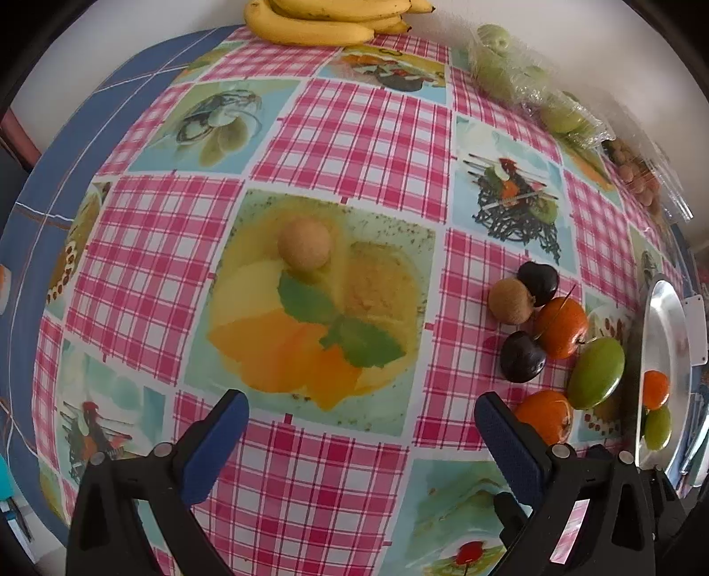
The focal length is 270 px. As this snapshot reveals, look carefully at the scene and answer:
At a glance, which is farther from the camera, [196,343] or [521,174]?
[521,174]

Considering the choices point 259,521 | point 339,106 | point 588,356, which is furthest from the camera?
point 339,106

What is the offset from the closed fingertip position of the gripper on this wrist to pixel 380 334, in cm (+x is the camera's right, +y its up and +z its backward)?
(1.1, 2.4, -0.4)

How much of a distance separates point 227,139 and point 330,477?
0.22m

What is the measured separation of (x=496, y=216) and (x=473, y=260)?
4.4 cm

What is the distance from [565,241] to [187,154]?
0.964ft

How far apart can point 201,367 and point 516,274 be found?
190 millimetres

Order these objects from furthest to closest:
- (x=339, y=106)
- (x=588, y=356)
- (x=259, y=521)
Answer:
1. (x=339, y=106)
2. (x=588, y=356)
3. (x=259, y=521)

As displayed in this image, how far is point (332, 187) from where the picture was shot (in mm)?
148

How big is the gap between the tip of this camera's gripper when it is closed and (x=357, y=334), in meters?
0.02

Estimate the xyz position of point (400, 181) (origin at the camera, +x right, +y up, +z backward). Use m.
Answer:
(0.026, 0.081, -0.154)

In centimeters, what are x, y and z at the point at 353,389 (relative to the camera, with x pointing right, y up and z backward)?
(-0.3, -3.7, -12.8)

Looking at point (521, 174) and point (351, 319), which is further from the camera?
point (521, 174)

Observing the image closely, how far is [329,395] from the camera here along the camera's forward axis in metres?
0.13

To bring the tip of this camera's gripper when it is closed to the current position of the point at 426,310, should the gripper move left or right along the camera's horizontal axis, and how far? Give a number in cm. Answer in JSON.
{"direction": "right", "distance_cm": 3.5}

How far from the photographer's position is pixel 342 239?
0.14m

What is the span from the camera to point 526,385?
0.14 metres

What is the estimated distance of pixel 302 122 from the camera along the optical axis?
0.16m

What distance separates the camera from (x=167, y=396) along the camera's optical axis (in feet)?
0.37

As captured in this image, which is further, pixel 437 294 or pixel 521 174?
pixel 521 174

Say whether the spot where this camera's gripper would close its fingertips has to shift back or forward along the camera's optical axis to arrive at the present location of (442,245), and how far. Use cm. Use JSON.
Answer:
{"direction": "forward", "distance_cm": 1.8}

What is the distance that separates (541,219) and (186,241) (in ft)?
0.80

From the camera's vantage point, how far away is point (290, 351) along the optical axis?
0.419 ft

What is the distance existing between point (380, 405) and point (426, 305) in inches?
2.24

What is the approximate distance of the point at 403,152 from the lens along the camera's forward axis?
0.16 metres

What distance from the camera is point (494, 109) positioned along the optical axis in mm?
188

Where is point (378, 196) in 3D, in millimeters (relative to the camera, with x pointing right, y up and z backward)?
(11, 68, -150)
